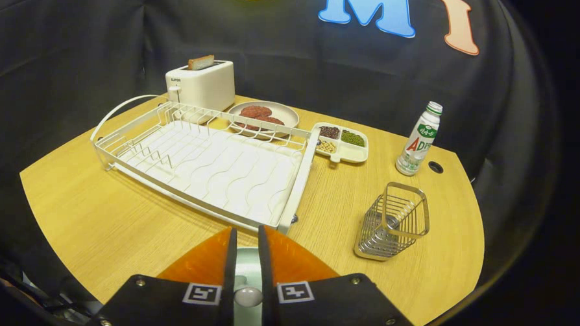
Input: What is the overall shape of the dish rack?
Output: Roughly rectangular
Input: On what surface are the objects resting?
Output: A light wooden table
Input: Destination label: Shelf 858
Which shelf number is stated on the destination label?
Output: The destination label states shelf number 858.
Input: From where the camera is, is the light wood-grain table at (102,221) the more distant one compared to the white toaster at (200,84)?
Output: no
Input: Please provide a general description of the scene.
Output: A white dish rack stands on a light wooden table, with a white toaster and a plate of reddish-brown food behind it. A divided white dish, a white bottle and a metal wire basket are to the right. Dark fabric hangs behind the table, and the orange and black parts of a gripper appear in the foreground.
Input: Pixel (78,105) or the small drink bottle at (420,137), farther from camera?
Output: pixel (78,105)
